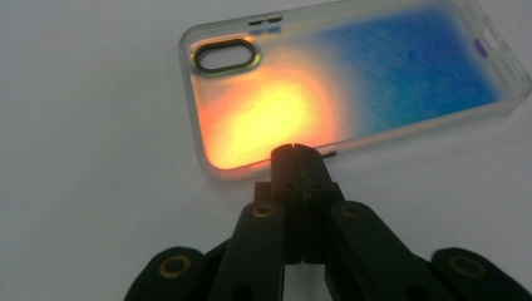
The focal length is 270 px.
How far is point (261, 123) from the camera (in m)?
0.10
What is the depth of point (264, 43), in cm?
12.3
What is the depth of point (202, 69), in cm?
13.0
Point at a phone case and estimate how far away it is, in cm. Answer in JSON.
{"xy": [351, 82], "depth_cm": 11.3}
